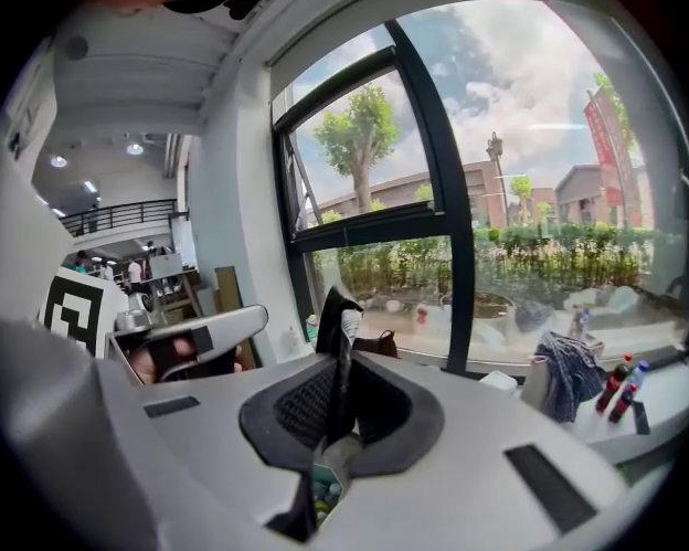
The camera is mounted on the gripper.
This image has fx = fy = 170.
distance from camera to point (326,126)? No need to be exact.
approx. 732 millimeters
which of point (246,201) and point (307,272) does the camera see from farther away
point (307,272)
I'd like the distance from the camera to point (284,303). No need to be exact.
approx. 987 millimeters
Point (205,275) — depth? No need to be exact.
approx. 1813 millimeters
